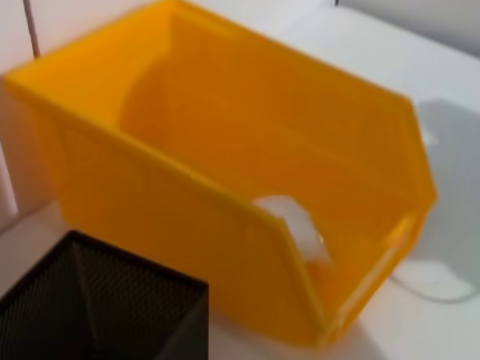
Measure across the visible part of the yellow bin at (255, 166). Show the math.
Actual span ≈ 25.8 cm
Edges: (7, 73), (410, 250)
Span in the image = √((410 - 7)² + (250 - 73)²) = 440 px
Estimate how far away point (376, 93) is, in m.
0.41
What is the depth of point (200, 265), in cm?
39.7
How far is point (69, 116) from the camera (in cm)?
35.8
